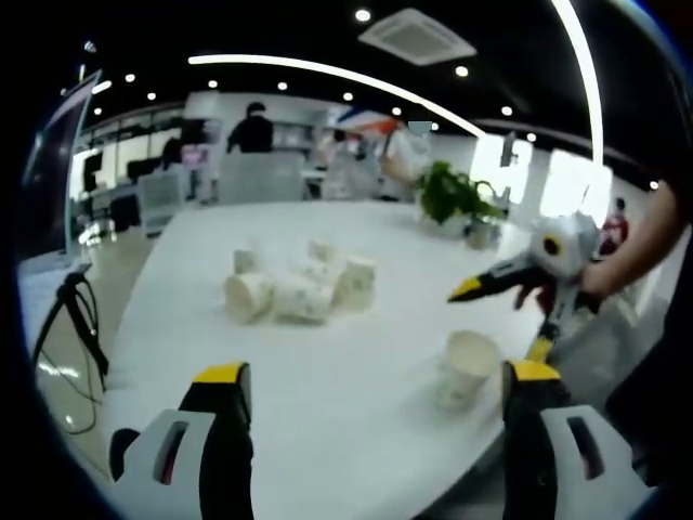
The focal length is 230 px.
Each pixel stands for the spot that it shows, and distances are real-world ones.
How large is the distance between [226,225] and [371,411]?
750 mm

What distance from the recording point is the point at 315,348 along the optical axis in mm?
298

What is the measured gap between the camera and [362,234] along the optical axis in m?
0.77

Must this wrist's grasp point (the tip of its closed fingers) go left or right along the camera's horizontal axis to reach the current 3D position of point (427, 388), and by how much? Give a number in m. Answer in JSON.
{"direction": "right", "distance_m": 0.074}

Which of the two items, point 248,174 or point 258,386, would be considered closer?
point 258,386

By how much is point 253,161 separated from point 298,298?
969 mm

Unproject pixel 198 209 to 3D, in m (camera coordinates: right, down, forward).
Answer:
(-0.815, -0.270, 0.841)

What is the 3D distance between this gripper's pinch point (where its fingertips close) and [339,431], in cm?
14.1

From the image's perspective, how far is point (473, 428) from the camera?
20.2 cm

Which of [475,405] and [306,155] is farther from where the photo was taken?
[306,155]

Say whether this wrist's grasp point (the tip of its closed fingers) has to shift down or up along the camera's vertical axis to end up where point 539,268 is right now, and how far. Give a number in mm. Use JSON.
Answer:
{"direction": "up", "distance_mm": 49}

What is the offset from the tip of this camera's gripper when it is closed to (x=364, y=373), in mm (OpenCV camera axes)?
(-6, 85, 149)

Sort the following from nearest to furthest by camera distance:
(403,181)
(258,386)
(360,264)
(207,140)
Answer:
(258,386)
(360,264)
(403,181)
(207,140)

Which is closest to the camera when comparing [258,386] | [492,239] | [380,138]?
[258,386]

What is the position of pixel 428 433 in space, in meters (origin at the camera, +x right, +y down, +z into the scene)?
(0.062, 0.183, 0.199)

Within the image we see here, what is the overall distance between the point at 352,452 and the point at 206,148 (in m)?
3.14

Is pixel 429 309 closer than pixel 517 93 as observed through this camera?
Yes

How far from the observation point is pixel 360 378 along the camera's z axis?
26.4cm

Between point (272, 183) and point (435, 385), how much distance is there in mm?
1129

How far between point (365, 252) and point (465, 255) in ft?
1.19

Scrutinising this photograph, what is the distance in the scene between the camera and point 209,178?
2251 millimetres

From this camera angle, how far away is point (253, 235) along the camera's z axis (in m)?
0.63

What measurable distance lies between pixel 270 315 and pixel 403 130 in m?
1.62

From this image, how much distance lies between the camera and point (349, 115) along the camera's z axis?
4489 mm

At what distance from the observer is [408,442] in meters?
0.19

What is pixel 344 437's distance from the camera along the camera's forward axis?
0.615ft

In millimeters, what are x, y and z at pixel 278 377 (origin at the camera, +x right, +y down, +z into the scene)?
(-112, 134, 241)
